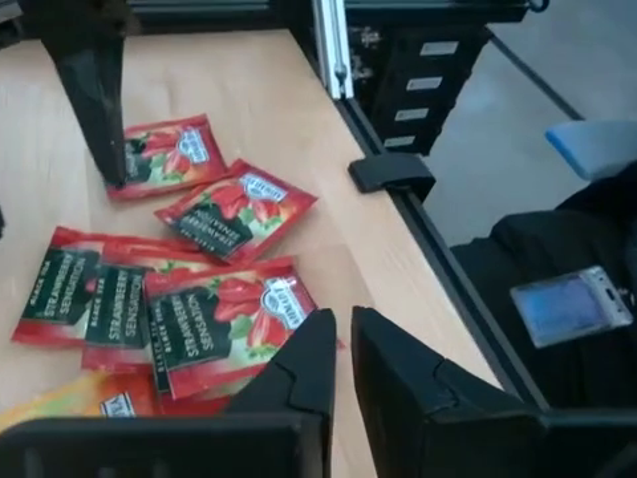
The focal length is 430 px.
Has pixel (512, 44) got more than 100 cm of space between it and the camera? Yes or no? Yes
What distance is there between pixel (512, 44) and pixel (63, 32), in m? ~2.701 m
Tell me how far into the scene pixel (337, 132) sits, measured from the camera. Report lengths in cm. ~32.7 cm
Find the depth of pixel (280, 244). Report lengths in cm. ~25.0 cm
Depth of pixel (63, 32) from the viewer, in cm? ~15.0 cm
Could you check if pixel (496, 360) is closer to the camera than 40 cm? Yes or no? Yes
